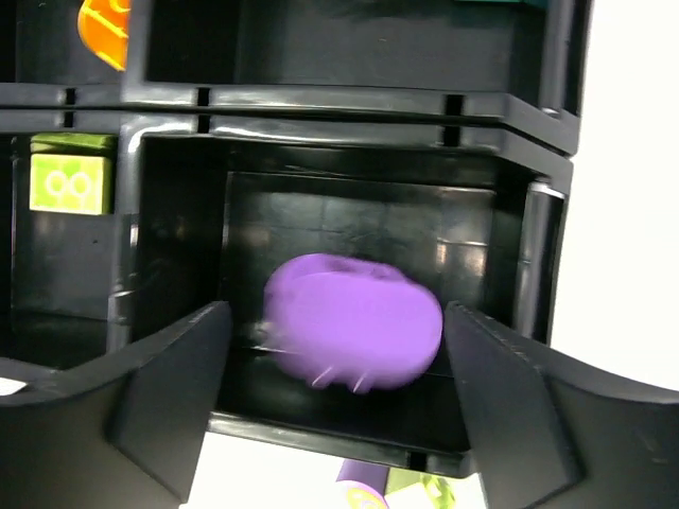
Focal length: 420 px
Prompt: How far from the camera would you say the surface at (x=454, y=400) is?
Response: 18.5 centimeters

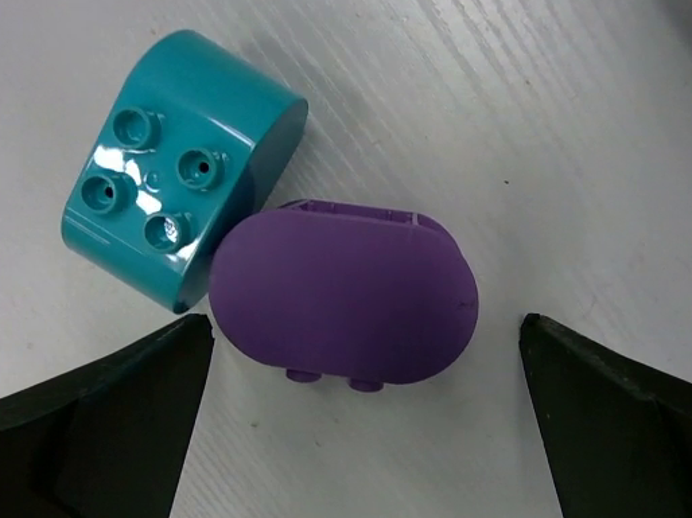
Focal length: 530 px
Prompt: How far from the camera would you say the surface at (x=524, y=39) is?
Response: 13.6 centimeters

